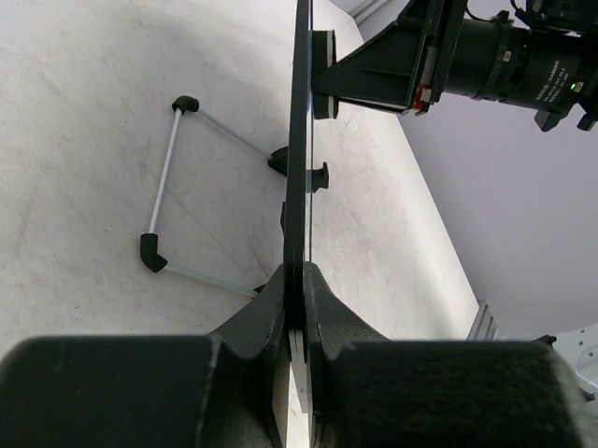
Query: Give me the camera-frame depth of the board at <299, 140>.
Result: around 143 millimeters
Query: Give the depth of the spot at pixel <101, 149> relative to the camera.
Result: around 239 millimeters
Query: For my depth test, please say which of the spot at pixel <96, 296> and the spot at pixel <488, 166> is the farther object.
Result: the spot at pixel <488, 166>
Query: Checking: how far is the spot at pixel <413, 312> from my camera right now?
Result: around 526 millimeters
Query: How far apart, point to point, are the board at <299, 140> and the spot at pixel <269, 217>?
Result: around 208 millimeters
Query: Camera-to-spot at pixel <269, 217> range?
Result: around 348 millimeters
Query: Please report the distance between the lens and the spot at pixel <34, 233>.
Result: around 192 millimeters
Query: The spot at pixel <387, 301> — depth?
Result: around 474 millimeters
